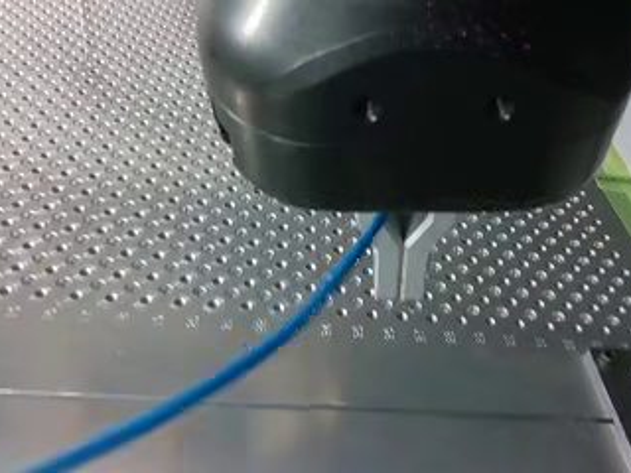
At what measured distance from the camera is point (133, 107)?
53.9 cm

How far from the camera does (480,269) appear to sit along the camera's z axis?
1.399 ft

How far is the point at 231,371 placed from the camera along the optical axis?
0.34 m

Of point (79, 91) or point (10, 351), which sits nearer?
point (10, 351)

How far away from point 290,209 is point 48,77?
0.890 feet

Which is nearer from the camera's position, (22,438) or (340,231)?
(22,438)

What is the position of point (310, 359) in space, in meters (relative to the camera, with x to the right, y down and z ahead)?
(-0.003, 0.072, 0.349)

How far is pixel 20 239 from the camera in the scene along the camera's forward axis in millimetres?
400

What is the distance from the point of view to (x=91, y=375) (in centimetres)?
32.7

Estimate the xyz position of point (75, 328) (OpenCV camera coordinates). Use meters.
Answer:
(-0.135, 0.052, 0.350)

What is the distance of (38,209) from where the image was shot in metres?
0.42

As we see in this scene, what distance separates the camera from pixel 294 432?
31.2 centimetres

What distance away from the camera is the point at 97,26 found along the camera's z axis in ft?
2.14

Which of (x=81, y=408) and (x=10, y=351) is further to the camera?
(x=10, y=351)

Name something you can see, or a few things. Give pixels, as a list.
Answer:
- thin blue cable (249, 359)

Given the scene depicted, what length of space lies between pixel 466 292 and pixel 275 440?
0.17m

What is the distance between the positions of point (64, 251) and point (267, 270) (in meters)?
0.13

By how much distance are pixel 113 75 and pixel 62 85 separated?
0.05 meters
